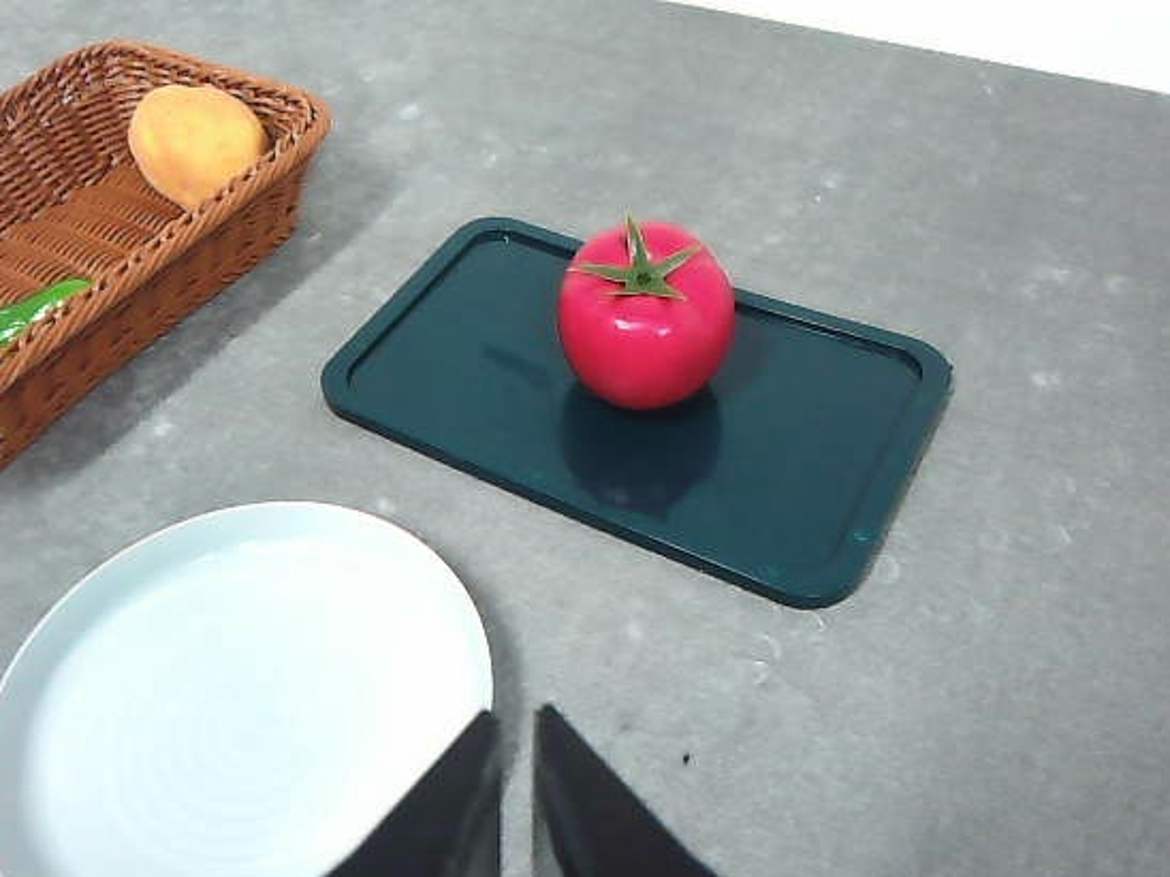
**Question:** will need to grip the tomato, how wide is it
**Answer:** about 7 cm

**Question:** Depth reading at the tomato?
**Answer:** about 40 cm

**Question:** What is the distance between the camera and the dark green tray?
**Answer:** about 41 cm

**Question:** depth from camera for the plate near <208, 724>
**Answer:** about 36 cm

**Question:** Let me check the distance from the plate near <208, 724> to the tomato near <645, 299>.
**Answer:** about 24 cm

